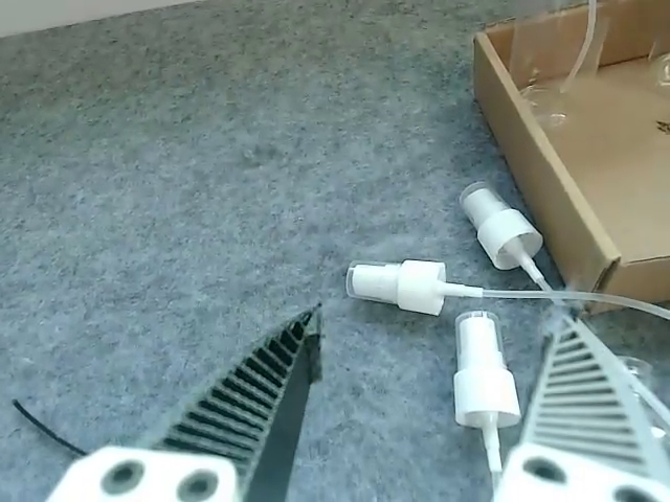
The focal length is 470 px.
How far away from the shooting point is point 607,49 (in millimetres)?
267

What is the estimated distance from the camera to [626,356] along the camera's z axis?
187 mm

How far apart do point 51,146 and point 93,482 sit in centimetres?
32.5

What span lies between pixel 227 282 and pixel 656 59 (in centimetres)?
27.2

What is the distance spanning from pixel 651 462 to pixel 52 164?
1.172 feet

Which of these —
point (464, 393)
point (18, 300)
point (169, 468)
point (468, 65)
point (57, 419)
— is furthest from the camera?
point (468, 65)

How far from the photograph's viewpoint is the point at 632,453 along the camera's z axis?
74 mm

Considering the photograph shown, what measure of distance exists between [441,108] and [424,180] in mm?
57

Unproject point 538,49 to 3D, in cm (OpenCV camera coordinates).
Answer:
(11.2, -11.0, 26.1)

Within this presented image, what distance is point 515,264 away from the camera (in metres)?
0.208

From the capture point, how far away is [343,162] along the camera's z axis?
27.2cm

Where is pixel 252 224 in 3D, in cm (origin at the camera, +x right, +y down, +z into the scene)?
(-4.5, -1.4, 25.9)

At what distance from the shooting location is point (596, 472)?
6.9 cm

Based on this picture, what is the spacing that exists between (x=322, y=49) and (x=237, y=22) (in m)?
0.089

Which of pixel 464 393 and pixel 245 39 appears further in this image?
pixel 245 39

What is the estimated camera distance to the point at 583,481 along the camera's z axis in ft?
0.221

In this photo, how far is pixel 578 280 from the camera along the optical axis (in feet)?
0.618

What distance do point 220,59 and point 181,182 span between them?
4.75 inches

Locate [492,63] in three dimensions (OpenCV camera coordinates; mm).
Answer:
(78, -93, 236)

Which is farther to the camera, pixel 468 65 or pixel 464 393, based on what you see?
pixel 468 65

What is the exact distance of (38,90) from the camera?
14.81 inches

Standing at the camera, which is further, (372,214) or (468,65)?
(468,65)

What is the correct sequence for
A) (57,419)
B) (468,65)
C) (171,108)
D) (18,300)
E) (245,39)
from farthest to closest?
(245,39)
(171,108)
(468,65)
(18,300)
(57,419)
